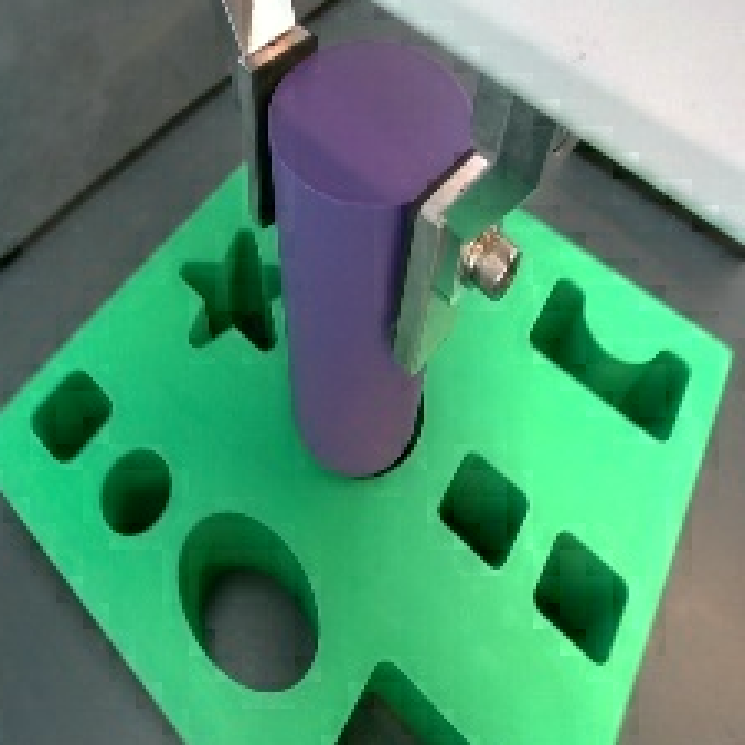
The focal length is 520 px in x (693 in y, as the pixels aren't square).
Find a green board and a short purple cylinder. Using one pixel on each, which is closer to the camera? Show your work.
Green board: at (498, 591), depth ≈ 18.0 cm
Short purple cylinder: at (362, 134), depth ≈ 12.4 cm
Compare the depths: 12.4 < 18.0
Closer to the camera: short purple cylinder
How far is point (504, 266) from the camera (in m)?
0.107
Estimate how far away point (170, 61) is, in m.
0.353
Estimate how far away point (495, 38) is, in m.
0.070
